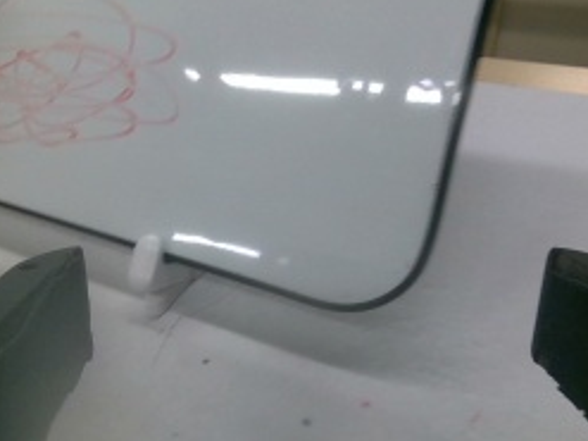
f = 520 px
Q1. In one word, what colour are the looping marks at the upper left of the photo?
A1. Red

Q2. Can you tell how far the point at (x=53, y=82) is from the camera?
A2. Maybe 23.7cm.

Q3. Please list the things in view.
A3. In view are a glossy white panel with a dark edge and red scribbled marks, a small white clip or support at its lower edge, a pale spotted surface, and two dark gripper fingers.

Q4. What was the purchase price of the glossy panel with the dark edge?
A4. The price of the panel cannot be determined from the photo.

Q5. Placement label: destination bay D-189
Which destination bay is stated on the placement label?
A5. Bay D-189

